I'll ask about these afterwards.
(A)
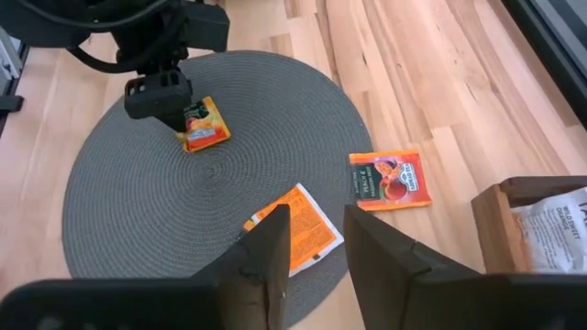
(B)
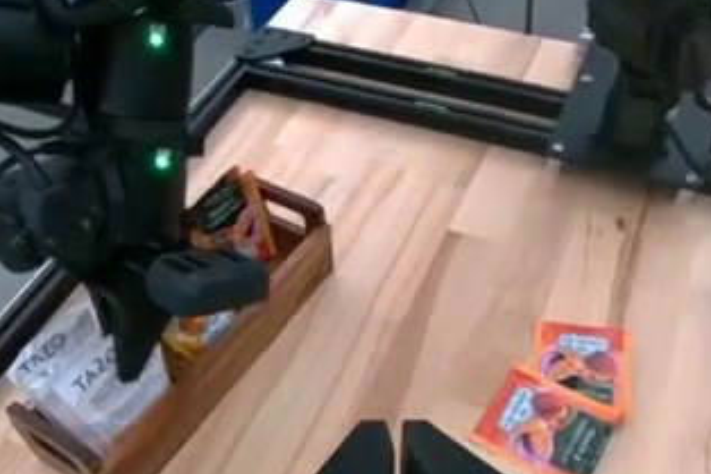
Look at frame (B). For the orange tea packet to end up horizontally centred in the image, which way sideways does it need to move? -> Left
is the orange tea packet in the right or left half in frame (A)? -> Right
